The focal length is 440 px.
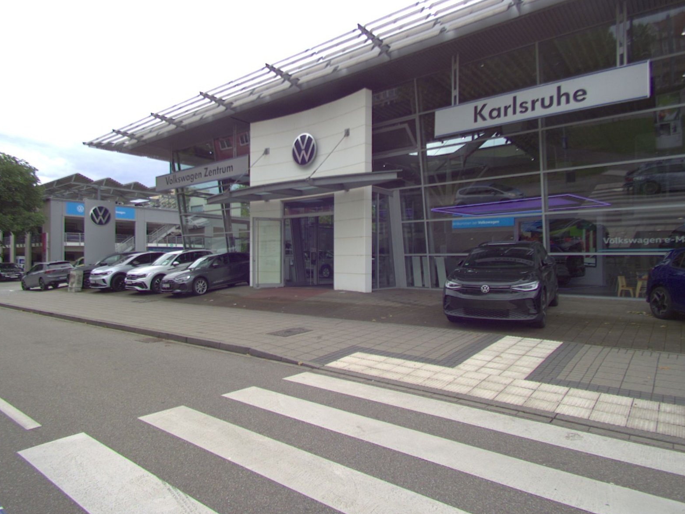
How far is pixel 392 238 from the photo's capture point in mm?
15320

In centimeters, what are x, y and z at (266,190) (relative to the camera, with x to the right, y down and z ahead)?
(-238, -203, 1347)

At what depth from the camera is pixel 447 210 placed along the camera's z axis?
19904mm

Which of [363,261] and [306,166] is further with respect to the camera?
[306,166]

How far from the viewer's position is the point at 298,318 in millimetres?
10780

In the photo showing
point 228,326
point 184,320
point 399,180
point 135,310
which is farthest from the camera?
point 135,310

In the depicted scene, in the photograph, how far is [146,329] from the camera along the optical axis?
9.37 meters

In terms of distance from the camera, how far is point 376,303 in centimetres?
1210

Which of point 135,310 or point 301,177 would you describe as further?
point 301,177

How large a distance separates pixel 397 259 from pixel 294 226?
4876mm

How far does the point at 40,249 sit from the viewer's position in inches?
1720

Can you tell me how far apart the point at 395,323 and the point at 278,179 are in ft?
27.1

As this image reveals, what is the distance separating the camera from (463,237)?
34.5m

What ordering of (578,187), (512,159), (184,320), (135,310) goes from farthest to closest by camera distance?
(578,187), (512,159), (135,310), (184,320)

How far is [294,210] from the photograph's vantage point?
59.1ft

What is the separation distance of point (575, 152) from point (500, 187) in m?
9.16

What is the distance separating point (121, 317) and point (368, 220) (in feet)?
25.0

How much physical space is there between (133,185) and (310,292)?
40991 mm

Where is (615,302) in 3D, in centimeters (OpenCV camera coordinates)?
(675, 110, 1152)

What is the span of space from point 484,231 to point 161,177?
70.3ft

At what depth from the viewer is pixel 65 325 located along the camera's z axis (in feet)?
35.5

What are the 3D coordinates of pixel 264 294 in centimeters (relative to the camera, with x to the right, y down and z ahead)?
(-269, 124, 1492)
